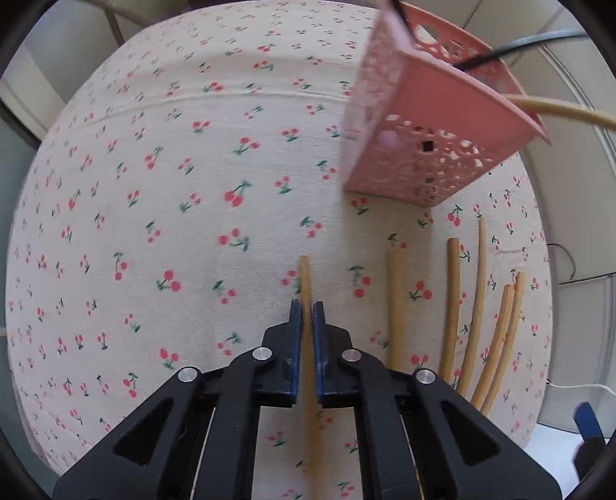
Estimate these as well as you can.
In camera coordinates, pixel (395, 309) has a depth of 129 millimetres.
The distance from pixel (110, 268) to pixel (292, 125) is 158 millimetres.
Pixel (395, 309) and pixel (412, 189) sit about 71 millimetres from each other.
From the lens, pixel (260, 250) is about 130 millimetres away.
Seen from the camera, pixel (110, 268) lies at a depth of 116 millimetres.
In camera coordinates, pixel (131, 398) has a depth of 100 millimetres.
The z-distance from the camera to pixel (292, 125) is 149 millimetres.
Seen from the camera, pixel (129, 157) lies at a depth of 132 millimetres.
